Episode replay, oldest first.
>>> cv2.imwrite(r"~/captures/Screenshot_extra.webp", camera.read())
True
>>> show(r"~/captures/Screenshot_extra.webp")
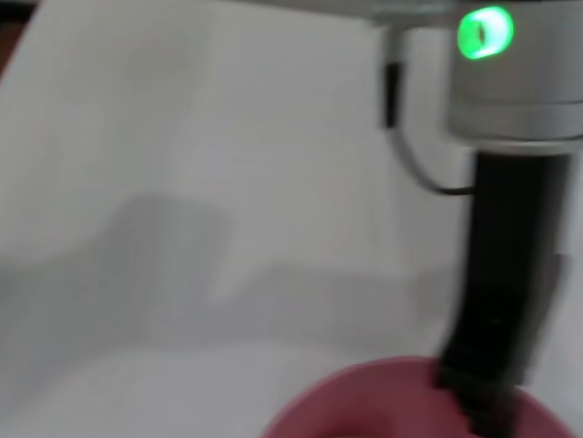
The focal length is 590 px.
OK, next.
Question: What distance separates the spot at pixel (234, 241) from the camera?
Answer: 43.4 cm

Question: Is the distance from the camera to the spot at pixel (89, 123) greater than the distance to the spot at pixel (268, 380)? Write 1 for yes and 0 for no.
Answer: 1

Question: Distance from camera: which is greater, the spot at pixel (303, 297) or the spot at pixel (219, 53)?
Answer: the spot at pixel (219, 53)

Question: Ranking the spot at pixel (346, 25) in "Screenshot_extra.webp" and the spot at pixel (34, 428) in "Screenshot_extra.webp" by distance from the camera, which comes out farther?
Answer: the spot at pixel (346, 25) in "Screenshot_extra.webp"

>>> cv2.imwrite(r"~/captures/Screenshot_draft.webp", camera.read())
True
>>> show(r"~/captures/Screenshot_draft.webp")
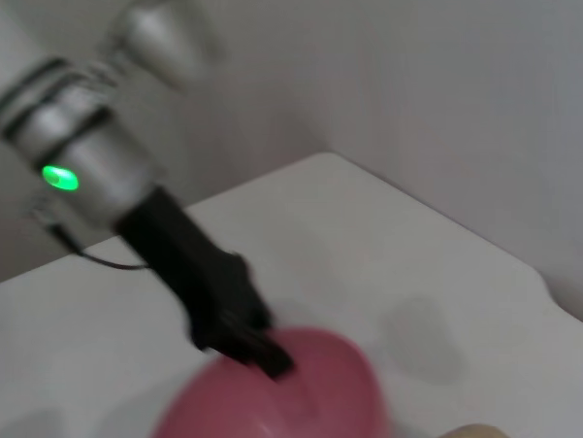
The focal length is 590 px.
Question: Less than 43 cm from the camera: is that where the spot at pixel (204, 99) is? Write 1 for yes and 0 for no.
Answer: 0

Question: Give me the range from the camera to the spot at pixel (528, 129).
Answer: 48.7 cm

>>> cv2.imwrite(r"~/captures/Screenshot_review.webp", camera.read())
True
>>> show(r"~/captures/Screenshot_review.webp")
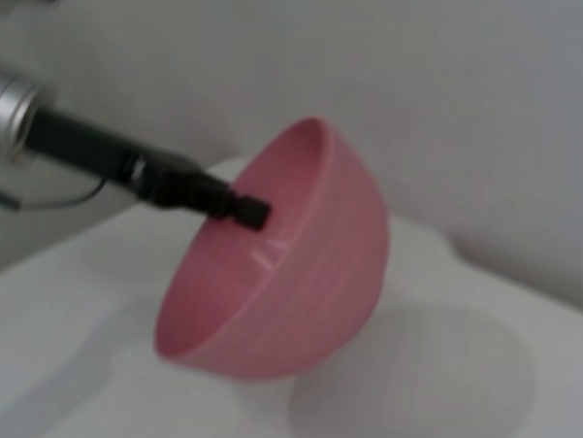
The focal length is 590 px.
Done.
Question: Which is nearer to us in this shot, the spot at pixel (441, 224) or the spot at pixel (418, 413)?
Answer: the spot at pixel (418, 413)

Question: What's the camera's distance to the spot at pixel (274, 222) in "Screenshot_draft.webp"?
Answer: 72.7 cm

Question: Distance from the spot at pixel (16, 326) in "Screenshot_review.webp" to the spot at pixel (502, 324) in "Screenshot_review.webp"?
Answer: 45.2 cm

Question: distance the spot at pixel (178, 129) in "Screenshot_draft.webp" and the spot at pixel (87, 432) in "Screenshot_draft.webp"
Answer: 61.5 cm

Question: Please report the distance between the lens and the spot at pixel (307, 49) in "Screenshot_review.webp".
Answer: 54.8 cm

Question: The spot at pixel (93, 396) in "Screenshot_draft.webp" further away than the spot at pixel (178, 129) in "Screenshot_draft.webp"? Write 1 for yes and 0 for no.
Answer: 0

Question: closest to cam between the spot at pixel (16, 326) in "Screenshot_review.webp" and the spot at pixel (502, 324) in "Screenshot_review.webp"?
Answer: the spot at pixel (502, 324) in "Screenshot_review.webp"

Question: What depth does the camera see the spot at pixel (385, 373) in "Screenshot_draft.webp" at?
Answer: 48.8 cm

